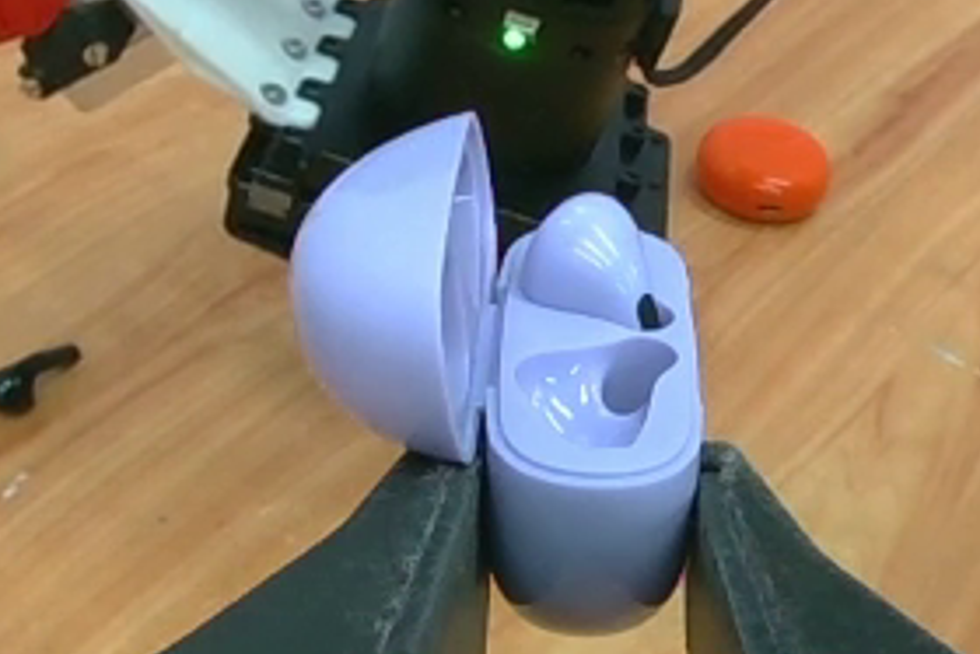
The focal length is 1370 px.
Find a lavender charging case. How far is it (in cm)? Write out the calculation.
Location: (421, 333)
Edge pixels: (362, 161), (685, 530)
Span in pixels = √((685 - 362)² + (530 - 161)²) = 490 px
Real span ≈ 4.6 cm
Distance from the camera = focal length × real span / span in pixels = 1370 × 4.6 / 490 = 12.9 cm
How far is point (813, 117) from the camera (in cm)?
56.1
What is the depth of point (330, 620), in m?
0.09
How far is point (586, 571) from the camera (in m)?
0.12
